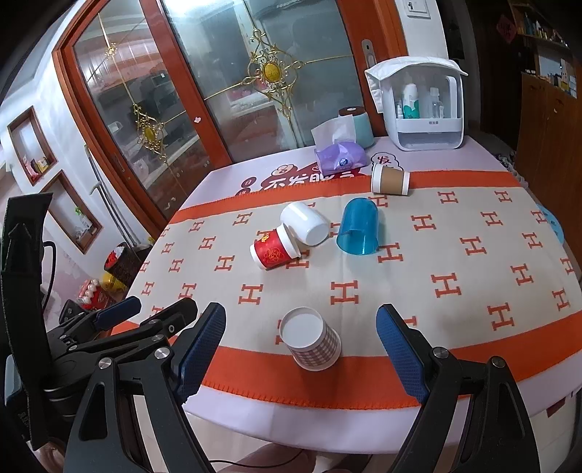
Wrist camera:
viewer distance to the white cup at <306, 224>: 0.427 metres
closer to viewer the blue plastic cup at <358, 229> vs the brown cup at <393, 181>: The blue plastic cup
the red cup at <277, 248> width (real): 0.086 metres
